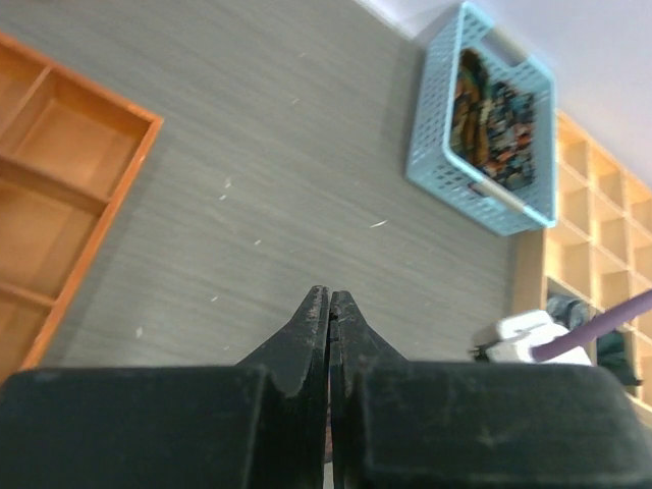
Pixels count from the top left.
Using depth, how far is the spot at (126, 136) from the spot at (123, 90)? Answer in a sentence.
Taking depth into account, the spot at (126, 136) and the spot at (123, 90) are 5.2 centimetres apart.
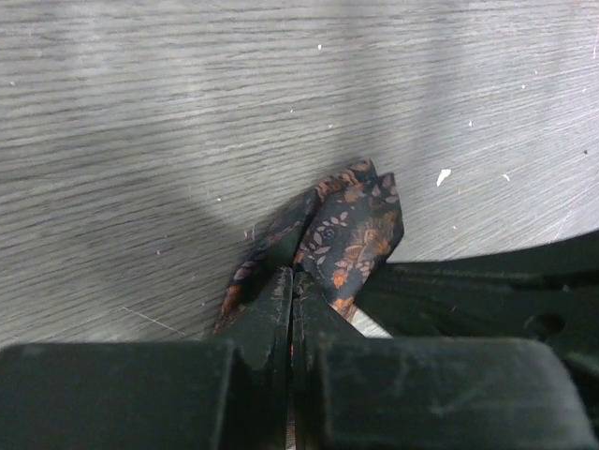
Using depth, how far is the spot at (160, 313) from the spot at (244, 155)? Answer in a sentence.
Taking depth into account, the spot at (160, 313) and the spot at (244, 155) are 5.6 centimetres apart.
